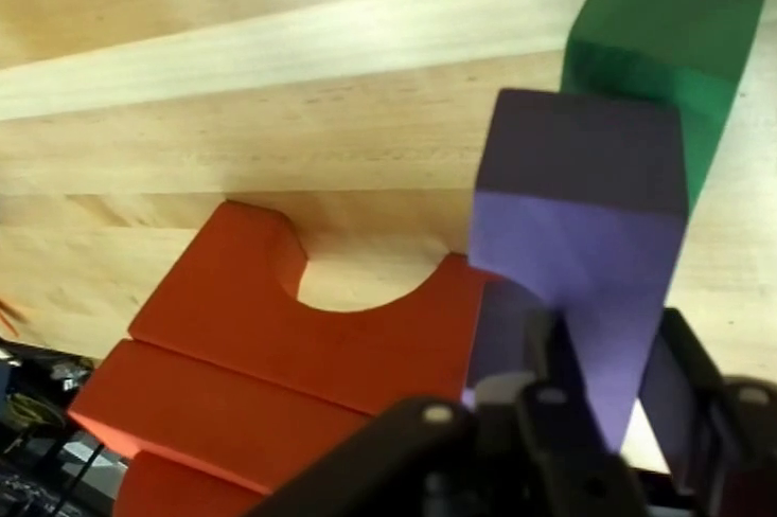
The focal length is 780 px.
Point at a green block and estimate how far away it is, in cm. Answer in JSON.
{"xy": [670, 11], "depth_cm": 16.1}
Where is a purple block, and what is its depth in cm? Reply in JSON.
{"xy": [579, 200], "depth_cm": 13.8}
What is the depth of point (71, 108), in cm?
33.8
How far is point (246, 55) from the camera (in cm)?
26.4
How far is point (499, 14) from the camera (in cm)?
20.8
